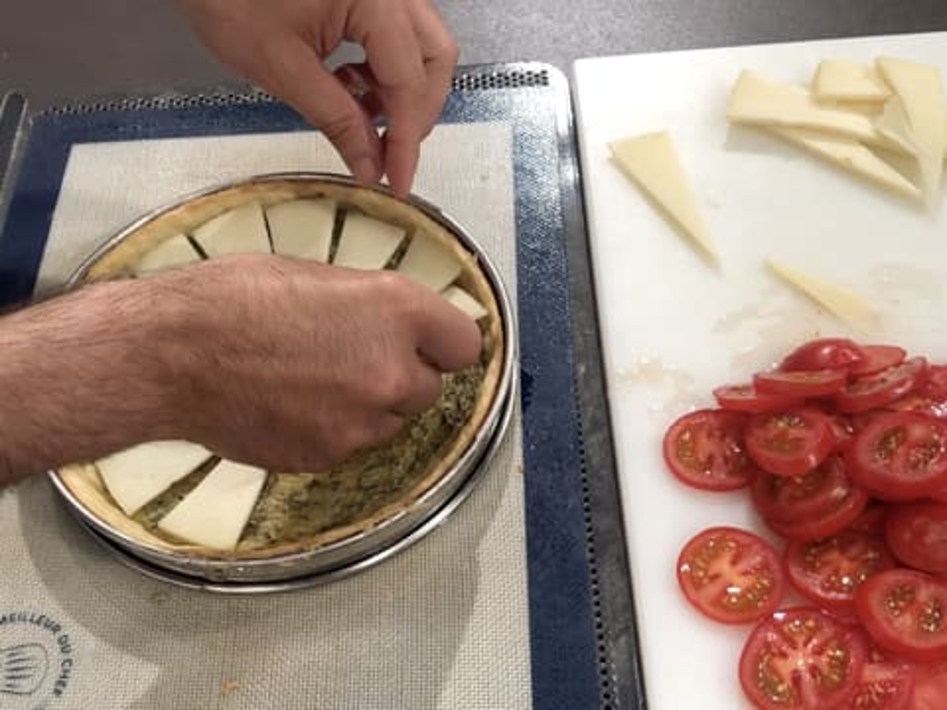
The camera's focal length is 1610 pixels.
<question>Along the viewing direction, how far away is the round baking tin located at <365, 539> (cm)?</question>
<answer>72.8 centimeters.</answer>
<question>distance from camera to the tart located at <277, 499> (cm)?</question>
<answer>75.9 centimeters.</answer>
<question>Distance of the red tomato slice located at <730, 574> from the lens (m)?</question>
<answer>0.723 meters.</answer>
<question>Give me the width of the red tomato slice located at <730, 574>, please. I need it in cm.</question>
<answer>4.9 centimeters.</answer>
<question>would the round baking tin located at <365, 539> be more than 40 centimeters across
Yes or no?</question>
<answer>No.</answer>
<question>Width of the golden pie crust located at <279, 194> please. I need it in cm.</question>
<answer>23.2 centimeters.</answer>
